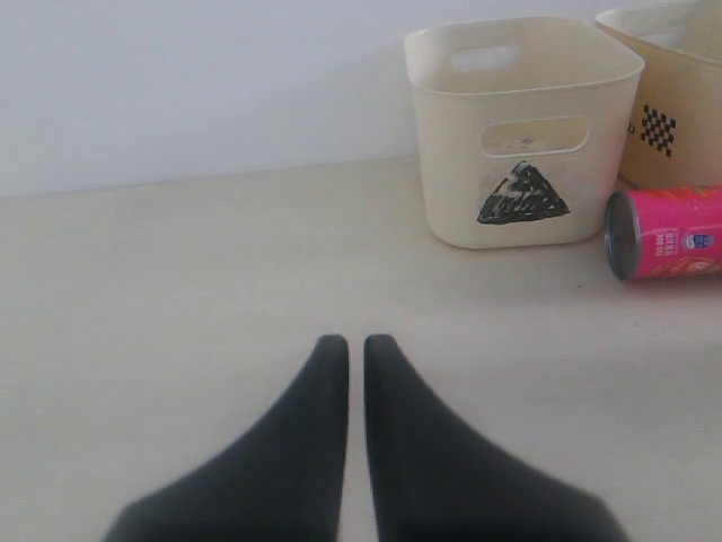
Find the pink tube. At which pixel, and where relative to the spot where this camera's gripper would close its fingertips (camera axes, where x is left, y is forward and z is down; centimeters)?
[666, 234], offset (-19.8, 24.4, -3.9)

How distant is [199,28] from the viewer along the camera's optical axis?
58.1 centimetres

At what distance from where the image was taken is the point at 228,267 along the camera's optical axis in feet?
1.629

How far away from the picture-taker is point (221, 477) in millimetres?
65

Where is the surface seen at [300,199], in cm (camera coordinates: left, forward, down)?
(6.3, 60.3, -5.1)

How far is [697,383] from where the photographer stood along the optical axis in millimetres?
339

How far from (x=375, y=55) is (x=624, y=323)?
1.242ft

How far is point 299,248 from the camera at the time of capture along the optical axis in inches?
20.18

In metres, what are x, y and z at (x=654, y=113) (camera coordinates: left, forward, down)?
(-0.244, 0.462, -0.109)

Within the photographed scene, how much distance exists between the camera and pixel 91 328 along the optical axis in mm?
440

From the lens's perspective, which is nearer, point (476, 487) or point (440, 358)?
point (476, 487)

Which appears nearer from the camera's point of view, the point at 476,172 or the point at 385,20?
the point at 476,172

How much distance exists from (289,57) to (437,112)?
10.58 inches

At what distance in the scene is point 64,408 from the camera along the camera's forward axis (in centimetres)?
36.9

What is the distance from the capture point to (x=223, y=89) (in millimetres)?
618

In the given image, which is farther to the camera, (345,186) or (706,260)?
(345,186)

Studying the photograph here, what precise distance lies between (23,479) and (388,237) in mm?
326

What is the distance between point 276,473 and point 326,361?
0.037m
